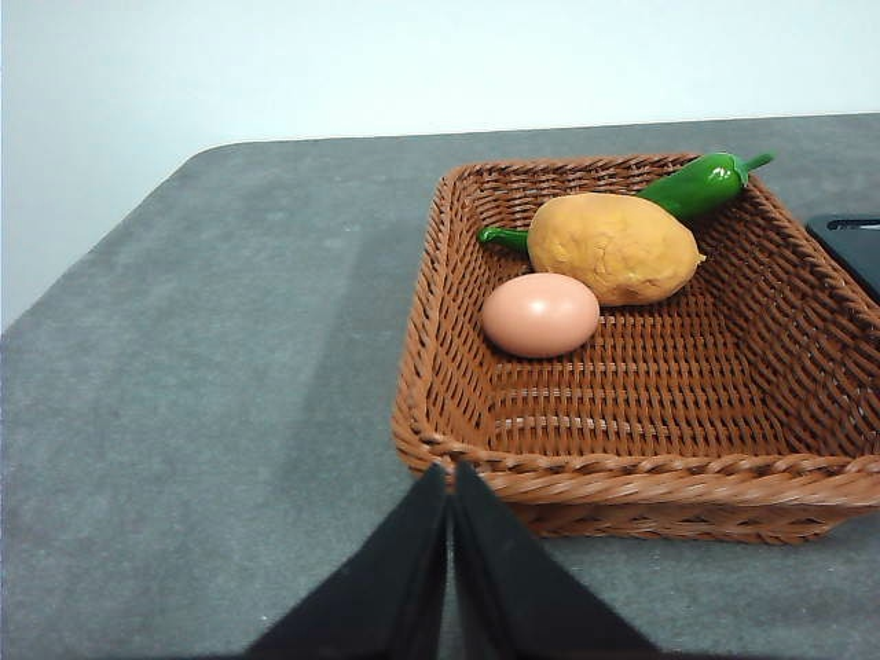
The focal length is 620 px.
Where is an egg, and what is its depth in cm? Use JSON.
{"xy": [541, 314], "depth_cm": 30.3}
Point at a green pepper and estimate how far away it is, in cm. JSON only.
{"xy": [703, 183], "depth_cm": 36.7}
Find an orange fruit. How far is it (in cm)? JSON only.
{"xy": [613, 245], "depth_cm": 32.6}
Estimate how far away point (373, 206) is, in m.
0.54
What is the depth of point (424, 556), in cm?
8.9
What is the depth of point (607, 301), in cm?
34.4
